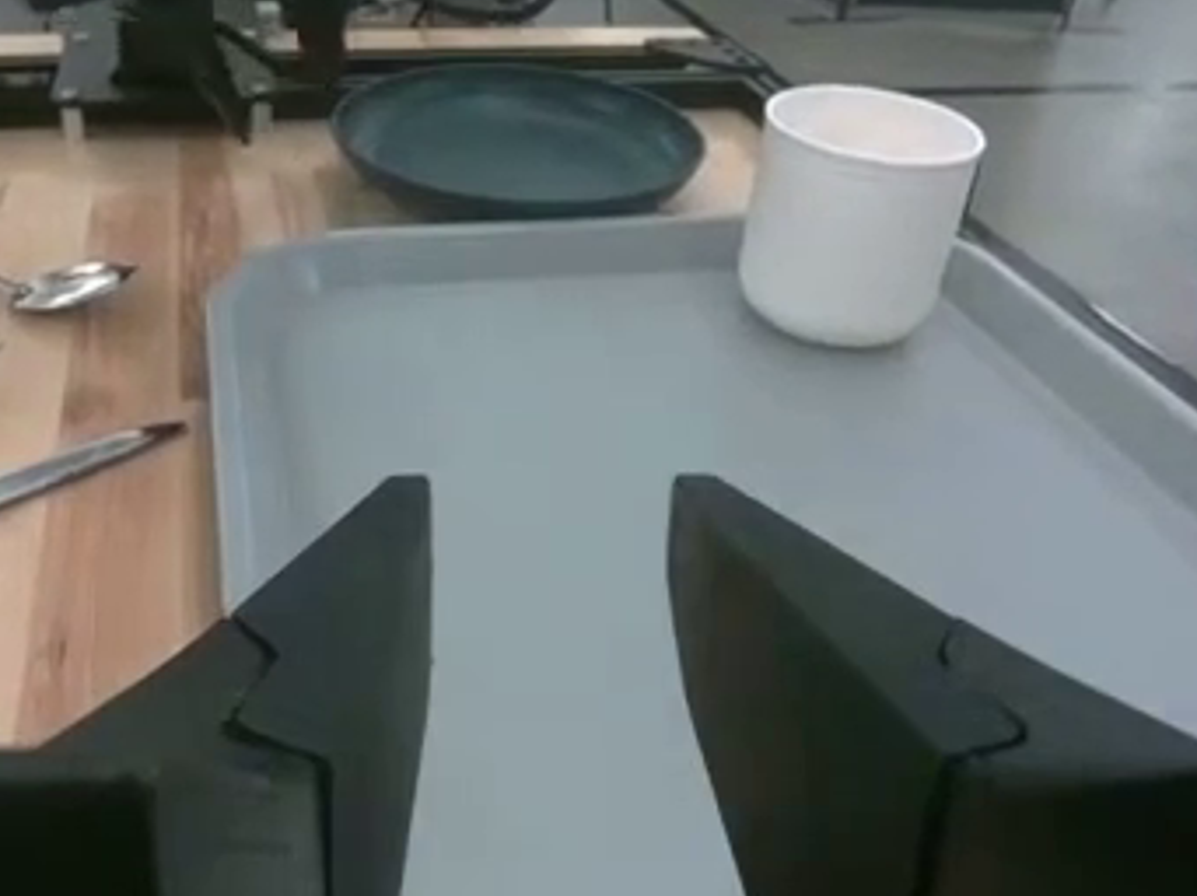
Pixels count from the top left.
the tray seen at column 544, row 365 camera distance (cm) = 46
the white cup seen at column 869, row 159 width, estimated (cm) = 8
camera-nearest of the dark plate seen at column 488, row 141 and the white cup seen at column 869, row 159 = white cup
